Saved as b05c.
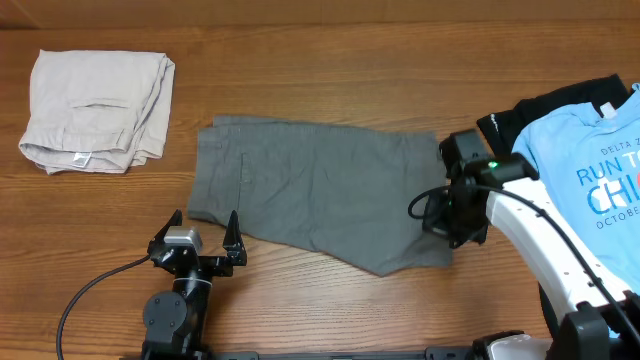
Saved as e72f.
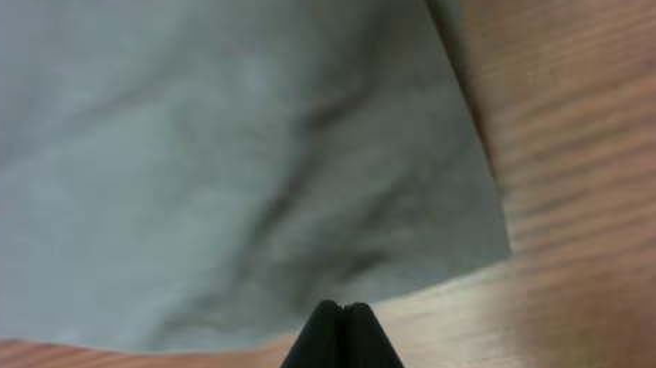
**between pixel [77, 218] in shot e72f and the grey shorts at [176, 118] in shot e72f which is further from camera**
pixel [77, 218] in shot e72f

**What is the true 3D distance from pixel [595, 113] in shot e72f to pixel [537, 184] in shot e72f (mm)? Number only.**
31

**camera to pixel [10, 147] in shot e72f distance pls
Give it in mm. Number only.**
176

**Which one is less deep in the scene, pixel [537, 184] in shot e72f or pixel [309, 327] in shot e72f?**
pixel [309, 327] in shot e72f

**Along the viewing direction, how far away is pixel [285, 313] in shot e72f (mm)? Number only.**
198

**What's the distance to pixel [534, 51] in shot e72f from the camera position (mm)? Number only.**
136

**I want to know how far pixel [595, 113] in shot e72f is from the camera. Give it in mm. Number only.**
144

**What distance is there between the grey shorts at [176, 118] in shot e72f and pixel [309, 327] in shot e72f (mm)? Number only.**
105

